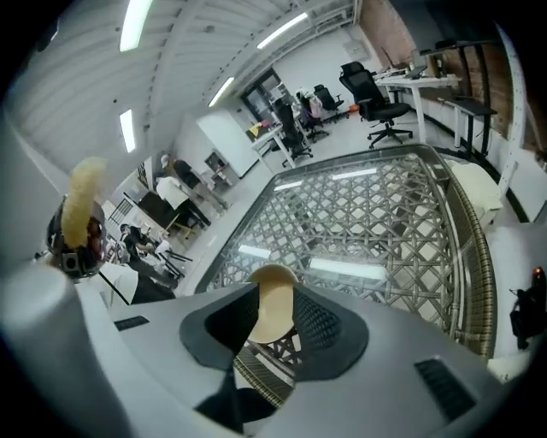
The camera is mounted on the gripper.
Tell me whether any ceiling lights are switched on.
Yes, several long lights on the ceiling are glowing.
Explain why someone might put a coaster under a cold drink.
A coaster catches the condensation so it doesn't leave a ring on the table.
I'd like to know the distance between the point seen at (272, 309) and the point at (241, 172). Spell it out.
Thirteen feet.
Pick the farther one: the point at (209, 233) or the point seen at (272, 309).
The point at (209, 233).
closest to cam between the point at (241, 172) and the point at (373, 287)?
The point at (373, 287).
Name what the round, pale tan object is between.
It is between the two dark jaws of the gripper.
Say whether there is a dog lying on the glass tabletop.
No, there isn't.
